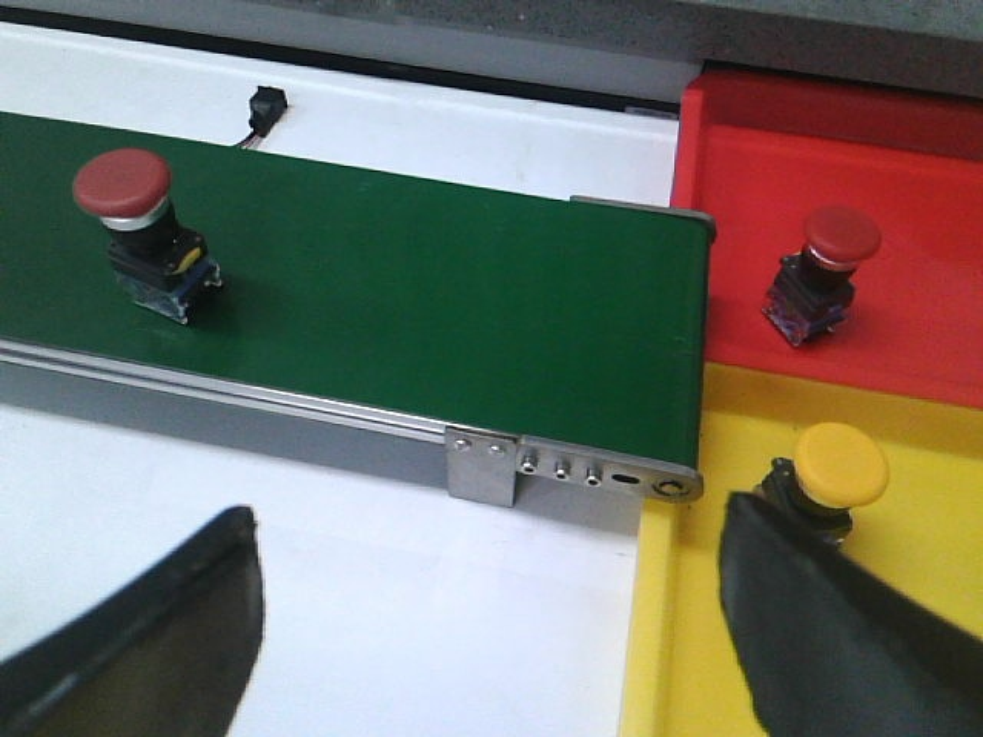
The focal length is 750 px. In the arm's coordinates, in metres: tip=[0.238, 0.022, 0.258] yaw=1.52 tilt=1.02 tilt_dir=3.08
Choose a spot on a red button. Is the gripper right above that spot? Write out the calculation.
Red button: pixel (120, 185)
Spot straight below the gripper: below the image
Offset right in the image ≈ -0.151 m
Offset up in the image ≈ 0.199 m
Image right, in the arm's axes = (cos(yaw), sin(yaw)) = (cos(1.52), sin(1.52)) = (0.051, 0.999)
Image up, in the arm's axes = (-sin(yaw), cos(yaw)) = (-0.999, 0.051)
Move = offset right × image right + offset up × image up = -0.151 × (0.051, 0.999) + 0.199 × (-0.999, 0.051) = (-0.207, -0.141) m
Target = tip + move = (0.238, 0.022) + (-0.207, -0.141) = (0.031, -0.119) m
Length of the move = √((-0.207)² + (-0.141)²) = 0.250 m
Lined up (within 0.02 m)? 0.250 ≥ 0.02, so no
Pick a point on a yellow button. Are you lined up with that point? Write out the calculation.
Yellow button: pixel (840, 467)
Spot straight below the gripper: below the image
Offset right in the image ≈ 0.141 m
Offset up in the image ≈ 0.106 m
Image right, in the arm's axes = (cos(yaw), sin(yaw)) = (cos(1.52), sin(1.52)) = (0.051, 0.999)
Image up, in the arm's axes = (-sin(yaw), cos(yaw)) = (-0.999, 0.051)
Move = offset right × image right + offset up × image up = 0.141 × (0.051, 0.999) + 0.106 × (-0.999, 0.051) = (-0.099, 0.146) m
Target = tip + move = (0.238, 0.022) + (-0.099, 0.146) = (0.139, 0.168) m
Length of the move = √((-0.099)² + 0.146²) = 0.176 m
Lined up (within 0.02 m)? 0.176 ≥ 0.02, so no
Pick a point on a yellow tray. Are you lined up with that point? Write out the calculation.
Yellow tray: pixel (916, 538)
Spot straight below the gripper: below the image
Offset right in the image ≈ 0.204 m
Offset up in the image ≈ 0.108 m
Image right, in the arm's axes = (cos(yaw), sin(yaw)) = (cos(1.52), sin(1.52)) = (0.051, 0.999)
Image up, in the arm's axes = (-sin(yaw), cos(yaw)) = (-0.999, 0.051)
Move = offset right × image right + offset up × image up = 0.204 × (0.051, 0.999) + 0.108 × (-0.999, 0.051) = (-0.097, 0.209) m
Target = tip + move = (0.238, 0.022) + (-0.097, 0.209) = (0.141, 0.231) m
Length of the move = √((-0.097)² + 0.209²) = 0.230 m
Lined up (within 0.02 m)? 0.230 ≥ 0.02, so no
